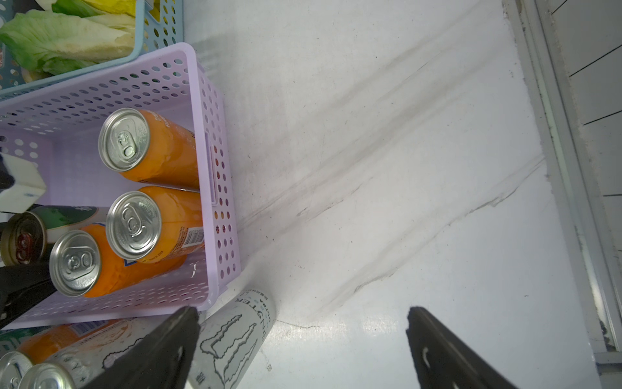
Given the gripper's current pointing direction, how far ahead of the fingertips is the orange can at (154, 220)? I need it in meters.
Approx. 0.091 meters.
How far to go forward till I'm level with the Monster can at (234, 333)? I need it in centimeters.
Approx. 5.4 centimeters.
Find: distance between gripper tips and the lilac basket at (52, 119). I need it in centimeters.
Approx. 44.6 centimeters.
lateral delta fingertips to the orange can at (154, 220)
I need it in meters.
0.127 meters to the left.
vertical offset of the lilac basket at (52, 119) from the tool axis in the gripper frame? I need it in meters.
0.039 meters up.
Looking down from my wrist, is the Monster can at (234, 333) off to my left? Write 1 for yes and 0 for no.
1
